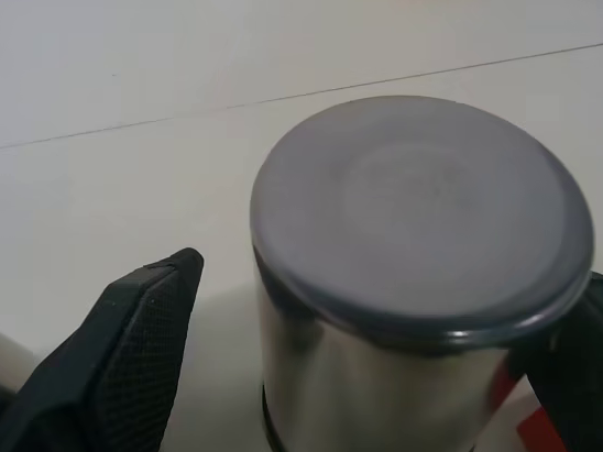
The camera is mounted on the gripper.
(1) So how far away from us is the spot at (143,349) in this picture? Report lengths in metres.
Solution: approx. 0.067m
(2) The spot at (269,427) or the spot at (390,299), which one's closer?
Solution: the spot at (390,299)
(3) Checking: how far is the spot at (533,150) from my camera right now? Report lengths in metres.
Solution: approx. 0.070m
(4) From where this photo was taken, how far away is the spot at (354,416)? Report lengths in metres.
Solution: approx. 0.070m
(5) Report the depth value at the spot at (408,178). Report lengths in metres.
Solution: approx. 0.067m
